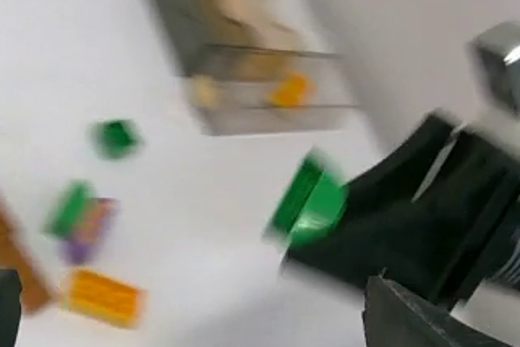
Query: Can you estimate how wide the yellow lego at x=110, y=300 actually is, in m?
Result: 0.036 meters
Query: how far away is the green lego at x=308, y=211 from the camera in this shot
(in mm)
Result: 351 millimeters
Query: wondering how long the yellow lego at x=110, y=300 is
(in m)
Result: 0.064 meters
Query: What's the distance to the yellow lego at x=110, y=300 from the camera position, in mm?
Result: 546 millimeters
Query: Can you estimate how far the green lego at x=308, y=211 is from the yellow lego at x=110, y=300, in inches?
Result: 9.9 inches
